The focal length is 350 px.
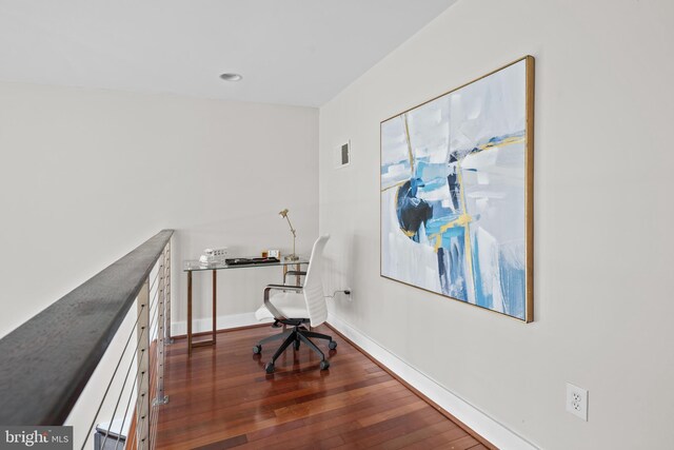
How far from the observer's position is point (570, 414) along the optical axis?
1.48 metres

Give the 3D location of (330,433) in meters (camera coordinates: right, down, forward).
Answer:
(-0.04, 1.17, 1.97)

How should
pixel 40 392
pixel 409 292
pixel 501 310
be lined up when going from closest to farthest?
pixel 40 392, pixel 501 310, pixel 409 292

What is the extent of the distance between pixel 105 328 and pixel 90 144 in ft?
11.5

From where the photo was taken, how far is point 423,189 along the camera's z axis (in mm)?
2287

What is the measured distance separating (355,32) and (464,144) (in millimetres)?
1118

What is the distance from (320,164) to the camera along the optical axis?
13.5 feet

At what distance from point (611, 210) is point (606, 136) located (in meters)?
0.28

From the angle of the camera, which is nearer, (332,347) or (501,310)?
(501,310)

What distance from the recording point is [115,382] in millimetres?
3244

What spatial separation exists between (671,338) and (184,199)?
3681 millimetres

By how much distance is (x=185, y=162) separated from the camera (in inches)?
142

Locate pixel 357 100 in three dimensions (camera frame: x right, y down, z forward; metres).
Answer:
(0.19, -1.15, 3.23)

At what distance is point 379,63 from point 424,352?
223cm

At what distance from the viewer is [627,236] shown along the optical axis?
1.28 meters

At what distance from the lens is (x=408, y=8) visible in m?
2.10

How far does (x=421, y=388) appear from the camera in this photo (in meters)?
2.36

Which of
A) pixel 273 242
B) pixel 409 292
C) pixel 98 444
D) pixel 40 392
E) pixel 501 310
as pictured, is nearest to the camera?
pixel 40 392

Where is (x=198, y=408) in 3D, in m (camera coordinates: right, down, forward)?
(-0.88, 1.16, 2.23)

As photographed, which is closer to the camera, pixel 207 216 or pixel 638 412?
pixel 638 412

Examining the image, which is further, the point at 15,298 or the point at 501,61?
the point at 15,298

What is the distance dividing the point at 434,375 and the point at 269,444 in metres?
1.08

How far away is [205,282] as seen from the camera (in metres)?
3.68
